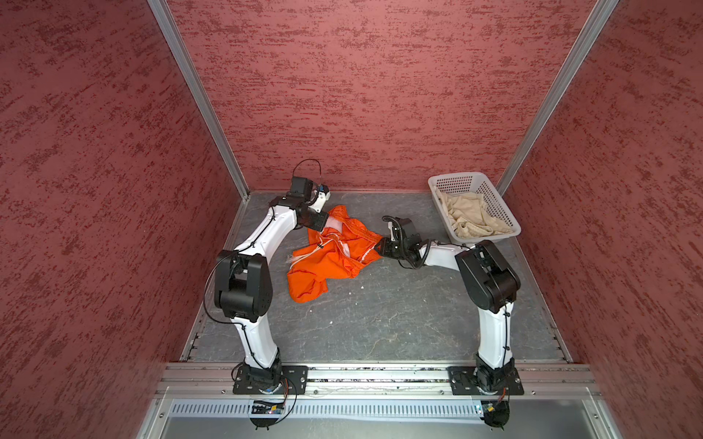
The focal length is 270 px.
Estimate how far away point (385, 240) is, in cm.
92.6
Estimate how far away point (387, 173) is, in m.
1.188
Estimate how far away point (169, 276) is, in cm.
78.5
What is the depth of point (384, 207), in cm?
119.8
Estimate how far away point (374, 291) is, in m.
0.930
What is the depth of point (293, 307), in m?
0.888
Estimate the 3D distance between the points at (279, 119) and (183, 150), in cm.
33.5
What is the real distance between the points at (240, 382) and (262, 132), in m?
0.847
